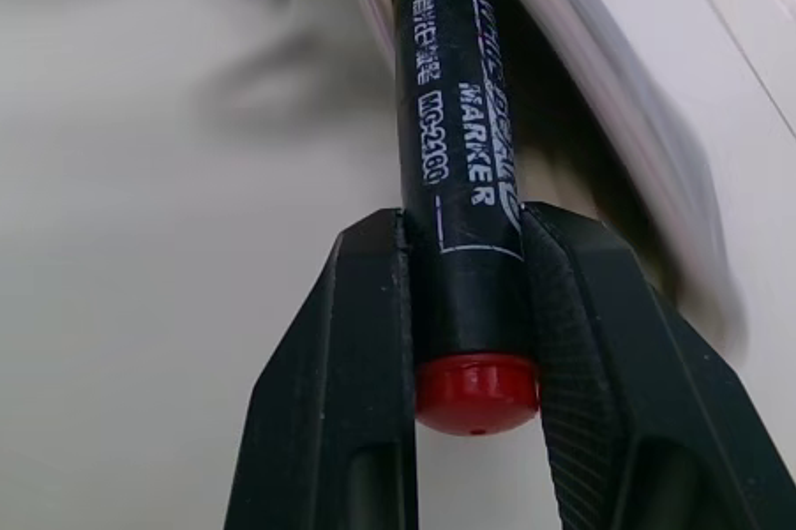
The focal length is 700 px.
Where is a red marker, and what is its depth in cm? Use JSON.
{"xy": [459, 151], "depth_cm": 10.2}
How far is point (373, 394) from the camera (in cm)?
6.2
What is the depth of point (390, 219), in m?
0.095
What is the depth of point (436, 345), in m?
0.083
